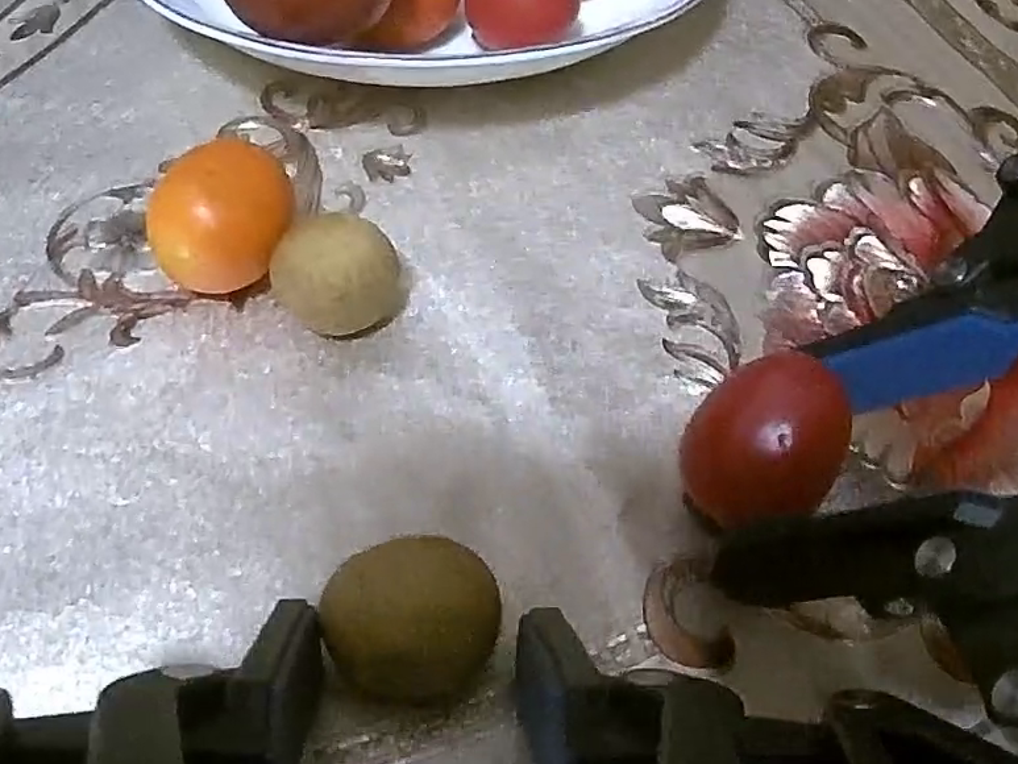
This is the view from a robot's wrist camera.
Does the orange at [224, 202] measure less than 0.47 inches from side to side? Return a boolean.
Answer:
false
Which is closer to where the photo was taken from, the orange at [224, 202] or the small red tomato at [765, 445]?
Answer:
small red tomato
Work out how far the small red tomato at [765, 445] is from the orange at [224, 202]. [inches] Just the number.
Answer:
4.5
